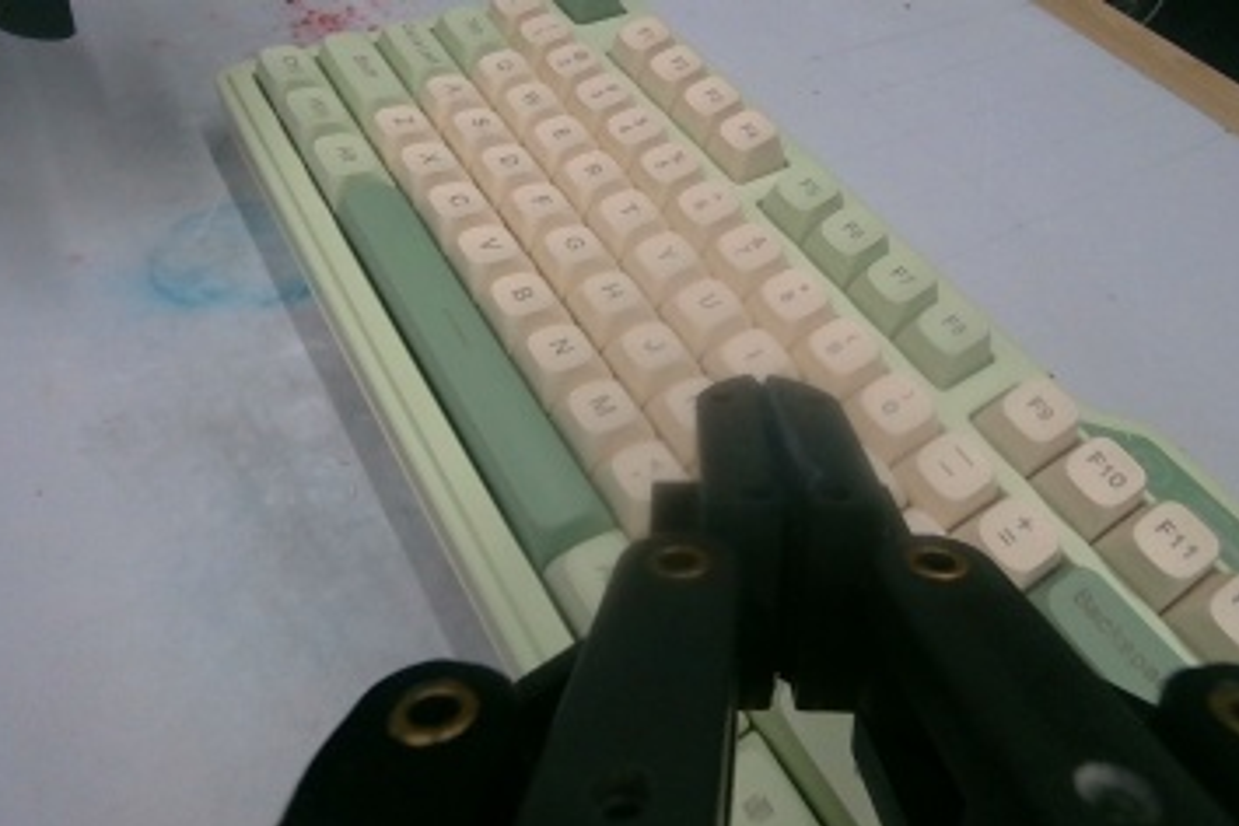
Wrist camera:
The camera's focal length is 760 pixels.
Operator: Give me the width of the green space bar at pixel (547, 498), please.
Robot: 1.7 cm
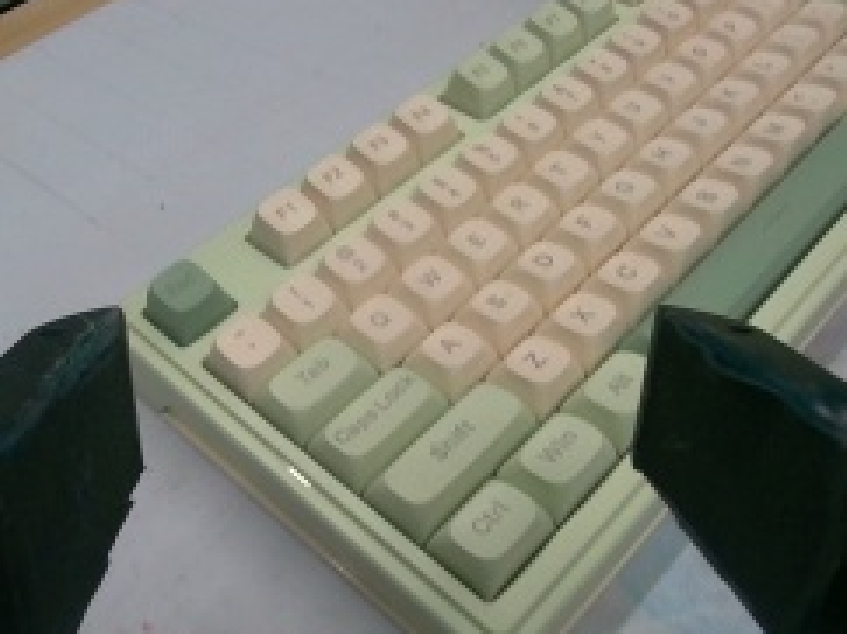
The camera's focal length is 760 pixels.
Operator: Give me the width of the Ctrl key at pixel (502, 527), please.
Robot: 2.2 cm
